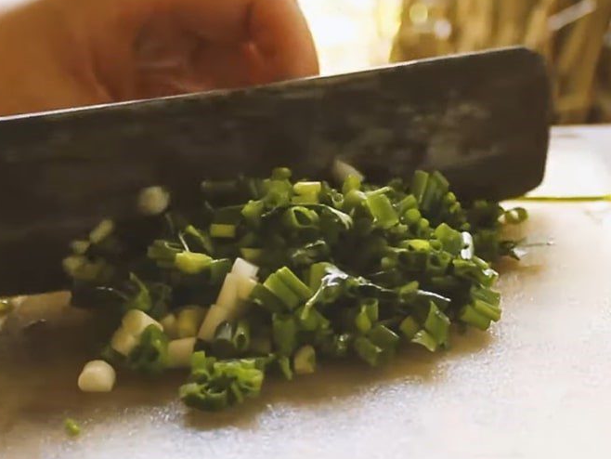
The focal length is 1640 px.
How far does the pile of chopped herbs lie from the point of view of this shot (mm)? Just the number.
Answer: 449
